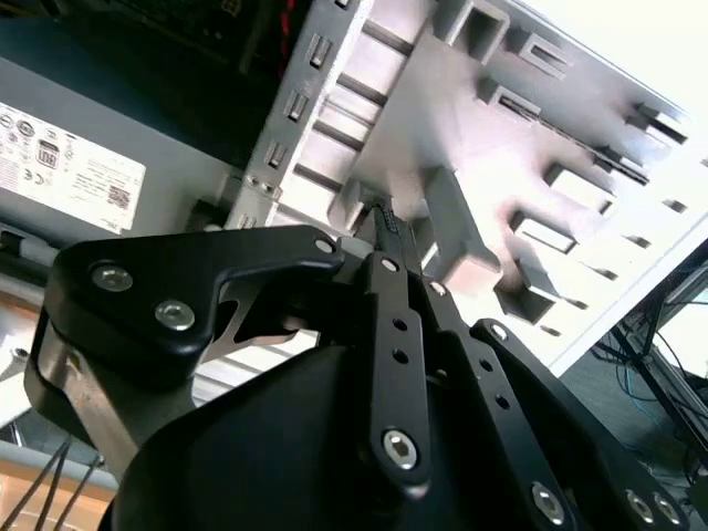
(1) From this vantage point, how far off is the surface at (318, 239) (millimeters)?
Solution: 120 mm
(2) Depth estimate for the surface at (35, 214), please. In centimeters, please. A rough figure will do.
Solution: 21 cm
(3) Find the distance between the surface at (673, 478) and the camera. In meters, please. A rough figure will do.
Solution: 1.90 m
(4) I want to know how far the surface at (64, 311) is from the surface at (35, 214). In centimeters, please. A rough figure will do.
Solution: 18 cm
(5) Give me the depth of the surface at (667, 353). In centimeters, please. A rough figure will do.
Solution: 126 cm
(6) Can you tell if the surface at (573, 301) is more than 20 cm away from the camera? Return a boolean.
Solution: True
